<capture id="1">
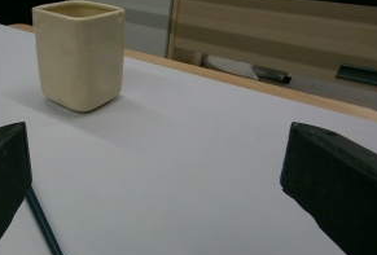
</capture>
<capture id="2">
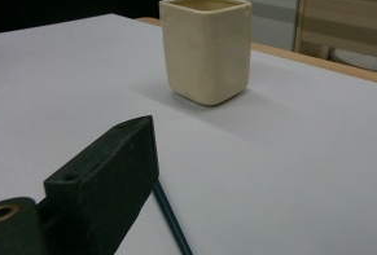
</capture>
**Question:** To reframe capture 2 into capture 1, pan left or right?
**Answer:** Right.

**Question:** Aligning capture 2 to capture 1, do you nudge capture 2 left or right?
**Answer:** Left.

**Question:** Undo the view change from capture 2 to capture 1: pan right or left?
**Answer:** Left.

